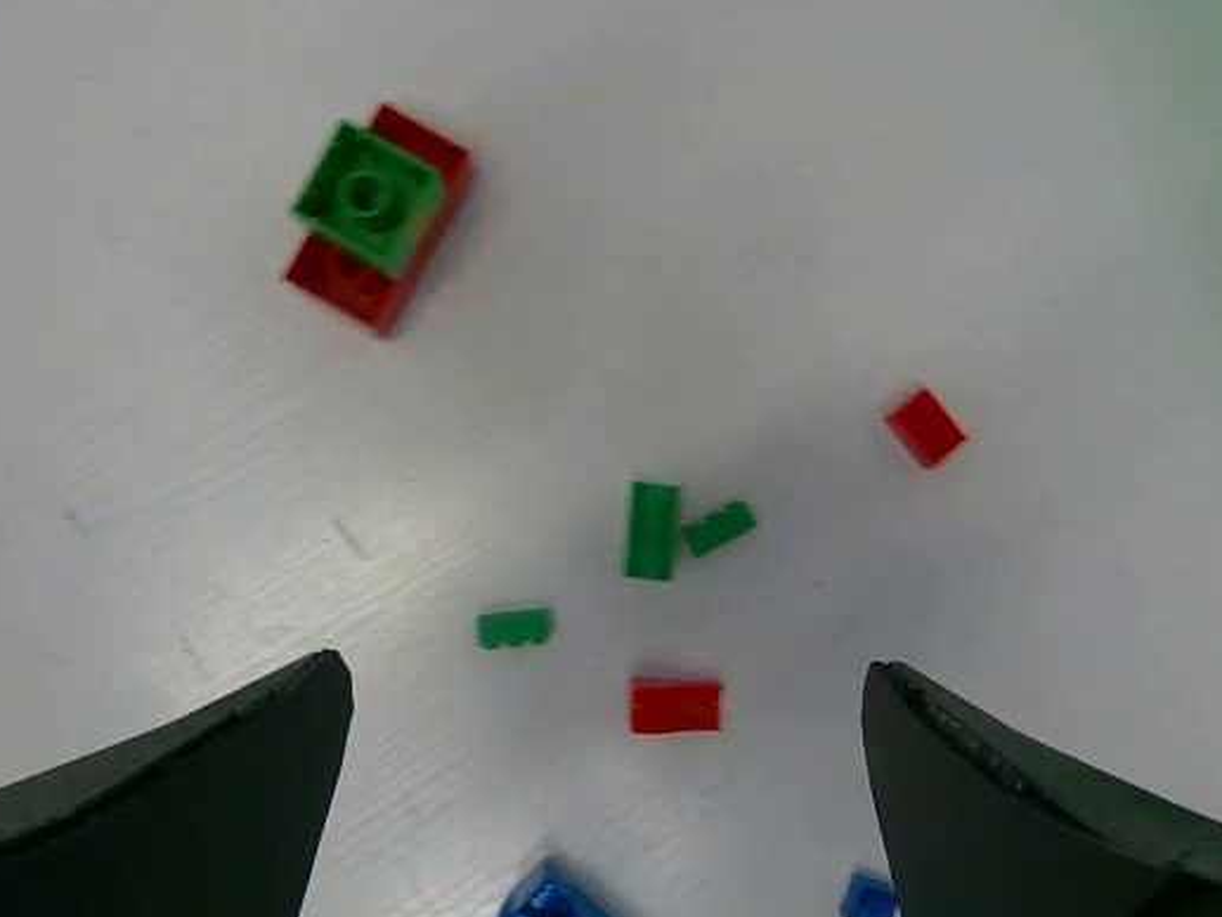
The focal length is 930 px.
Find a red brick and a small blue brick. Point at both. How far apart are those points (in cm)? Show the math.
Red brick: at (672, 705), depth ≈ 30.8 cm
Small blue brick: at (868, 901), depth ≈ 32.0 cm
Difference across the image ≈ 9.8 cm
Depth difference = 32.0 - 30.8 = 1.2 cm
Straight-line distance = √(difference across the image² + depth difference²) = √(9.8² + 1.2²) = 9.9 cm
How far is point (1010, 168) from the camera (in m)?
0.326
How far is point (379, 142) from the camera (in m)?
0.262
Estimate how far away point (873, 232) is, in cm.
32.2
